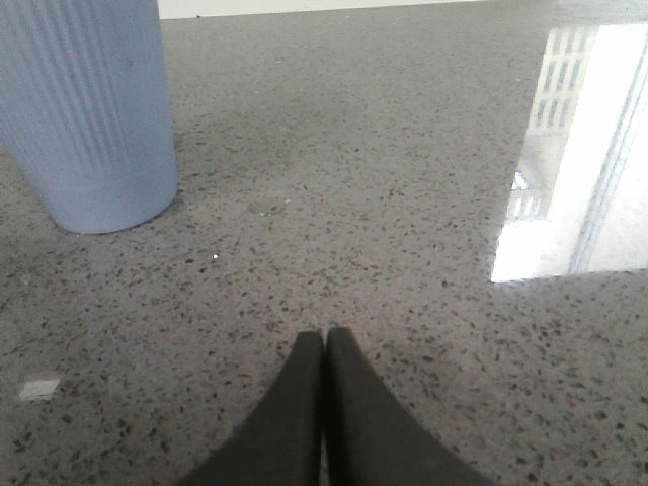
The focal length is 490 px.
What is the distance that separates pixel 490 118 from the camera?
0.299 metres

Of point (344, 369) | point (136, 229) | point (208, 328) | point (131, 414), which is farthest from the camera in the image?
point (136, 229)

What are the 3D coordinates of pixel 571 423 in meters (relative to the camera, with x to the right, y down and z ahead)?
(0.068, 0.054, 0.141)

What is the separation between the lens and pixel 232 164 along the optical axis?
26.2 centimetres

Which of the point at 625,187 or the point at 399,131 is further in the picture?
the point at 399,131

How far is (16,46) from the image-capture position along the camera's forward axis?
0.155 m

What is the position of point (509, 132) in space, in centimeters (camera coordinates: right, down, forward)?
(10.4, -5.7, 28.5)

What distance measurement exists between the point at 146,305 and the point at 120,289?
0.015m

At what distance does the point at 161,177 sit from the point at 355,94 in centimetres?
16.1

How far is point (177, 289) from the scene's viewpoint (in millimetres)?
186

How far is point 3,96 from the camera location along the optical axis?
0.168 meters

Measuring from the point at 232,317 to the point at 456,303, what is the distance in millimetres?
80

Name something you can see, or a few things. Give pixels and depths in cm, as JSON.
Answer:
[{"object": "pale blue ribbed cup", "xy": [89, 112], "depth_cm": 18.1}]

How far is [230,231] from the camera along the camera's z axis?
0.705 feet

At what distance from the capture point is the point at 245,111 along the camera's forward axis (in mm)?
316

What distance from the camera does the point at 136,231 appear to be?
0.707 feet

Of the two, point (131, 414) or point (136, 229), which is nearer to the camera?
point (131, 414)

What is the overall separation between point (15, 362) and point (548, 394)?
0.166 m
